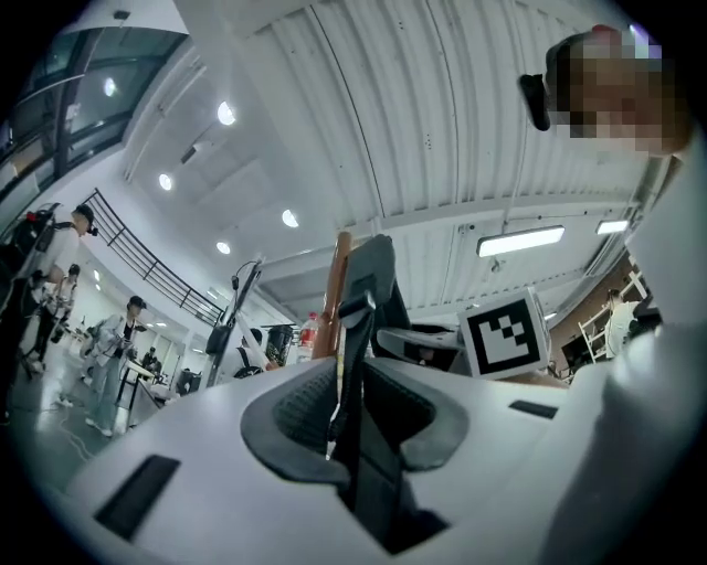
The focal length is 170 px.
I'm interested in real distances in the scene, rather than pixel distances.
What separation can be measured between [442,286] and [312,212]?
6.882ft

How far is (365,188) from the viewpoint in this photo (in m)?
1.339

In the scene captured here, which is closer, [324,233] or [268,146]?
[268,146]

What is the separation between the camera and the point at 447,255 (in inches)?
74.65

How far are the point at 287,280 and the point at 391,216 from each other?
1.232m

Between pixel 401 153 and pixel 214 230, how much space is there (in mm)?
2169

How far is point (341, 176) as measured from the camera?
125.7cm

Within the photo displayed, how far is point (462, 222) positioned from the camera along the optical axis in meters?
1.333

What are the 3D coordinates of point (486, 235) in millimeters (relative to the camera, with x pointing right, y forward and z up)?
(1564, 1610, 537)

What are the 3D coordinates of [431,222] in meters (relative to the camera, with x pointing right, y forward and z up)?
(0.701, 1.365, 0.529)

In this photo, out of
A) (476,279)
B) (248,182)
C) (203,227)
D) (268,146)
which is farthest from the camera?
(476,279)

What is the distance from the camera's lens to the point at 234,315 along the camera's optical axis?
510mm

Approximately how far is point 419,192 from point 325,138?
35.66 inches

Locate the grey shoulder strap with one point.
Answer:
[356, 331]

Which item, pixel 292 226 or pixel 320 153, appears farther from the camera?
pixel 292 226

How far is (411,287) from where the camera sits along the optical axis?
241.5cm

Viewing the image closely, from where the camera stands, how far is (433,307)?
281.8 cm

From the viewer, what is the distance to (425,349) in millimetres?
162

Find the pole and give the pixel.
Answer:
(337, 286)
